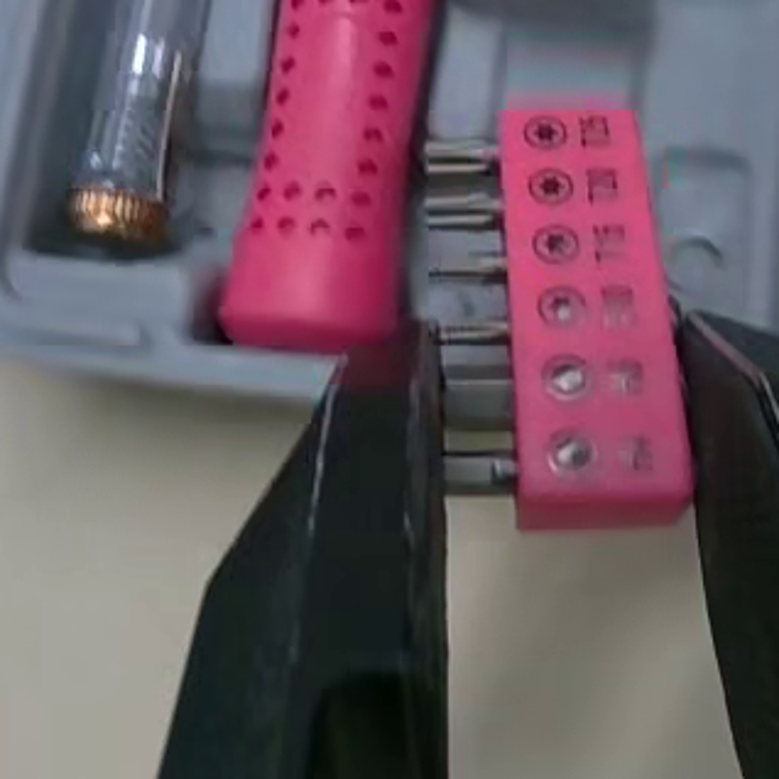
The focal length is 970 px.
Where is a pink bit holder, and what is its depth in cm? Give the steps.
Location: (569, 209)
Edge pixels: (509, 321), (670, 311)
Span in pixels = sqrt((670 - 509)^2 + (321 - 311)^2) = 161 px
Real span ≈ 1.7 cm
Depth = focal length * real span / span in pixels = 970 * 1.7 / 161 = 10.2 cm
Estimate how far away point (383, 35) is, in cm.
12.9
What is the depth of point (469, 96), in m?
0.135
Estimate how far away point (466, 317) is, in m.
0.120
